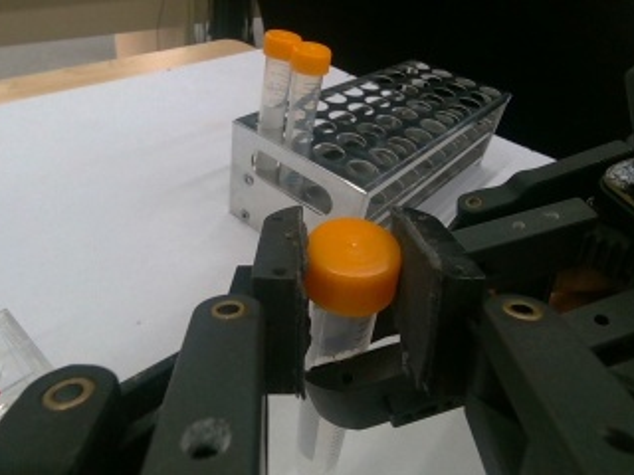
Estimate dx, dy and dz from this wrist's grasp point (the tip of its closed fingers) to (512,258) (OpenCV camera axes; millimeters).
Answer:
(50, -1, 11)

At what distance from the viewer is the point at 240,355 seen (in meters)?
0.061

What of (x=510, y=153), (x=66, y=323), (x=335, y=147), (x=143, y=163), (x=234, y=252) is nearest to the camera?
(x=66, y=323)

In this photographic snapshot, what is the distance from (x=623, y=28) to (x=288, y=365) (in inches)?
39.46

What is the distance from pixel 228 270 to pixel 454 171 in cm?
20.2

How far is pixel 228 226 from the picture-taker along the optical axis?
30.2 cm

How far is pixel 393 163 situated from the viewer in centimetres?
25.7

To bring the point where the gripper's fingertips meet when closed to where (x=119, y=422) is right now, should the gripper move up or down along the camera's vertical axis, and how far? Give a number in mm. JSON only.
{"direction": "down", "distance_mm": 19}

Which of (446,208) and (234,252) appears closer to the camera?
(234,252)

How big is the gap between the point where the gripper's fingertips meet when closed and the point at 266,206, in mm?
177

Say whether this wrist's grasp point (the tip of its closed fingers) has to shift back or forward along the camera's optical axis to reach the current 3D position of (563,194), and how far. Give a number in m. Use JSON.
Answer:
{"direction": "forward", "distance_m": 0.023}

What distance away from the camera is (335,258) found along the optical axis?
0.314 ft

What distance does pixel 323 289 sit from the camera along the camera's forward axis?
9.4cm

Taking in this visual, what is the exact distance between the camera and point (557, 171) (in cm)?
13.4

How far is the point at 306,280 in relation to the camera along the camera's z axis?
9.6 centimetres

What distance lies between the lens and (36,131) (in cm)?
35.1

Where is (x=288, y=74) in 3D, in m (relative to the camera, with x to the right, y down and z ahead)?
(-0.017, -0.094, 0.247)

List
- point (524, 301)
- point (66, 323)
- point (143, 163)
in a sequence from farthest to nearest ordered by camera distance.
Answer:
point (143, 163) > point (66, 323) > point (524, 301)

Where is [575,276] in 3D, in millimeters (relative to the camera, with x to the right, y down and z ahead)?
(78, 12, 132)

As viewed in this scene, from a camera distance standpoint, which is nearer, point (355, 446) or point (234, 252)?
point (355, 446)

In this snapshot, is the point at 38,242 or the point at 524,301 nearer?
the point at 524,301

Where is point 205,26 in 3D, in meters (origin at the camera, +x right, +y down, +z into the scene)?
(-0.452, -0.852, 1.715)

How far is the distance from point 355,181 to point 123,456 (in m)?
0.192

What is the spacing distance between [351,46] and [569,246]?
1.265 meters

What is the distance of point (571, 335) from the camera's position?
0.212ft

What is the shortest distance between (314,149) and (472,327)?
19.3 cm

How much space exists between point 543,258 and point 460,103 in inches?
10.05
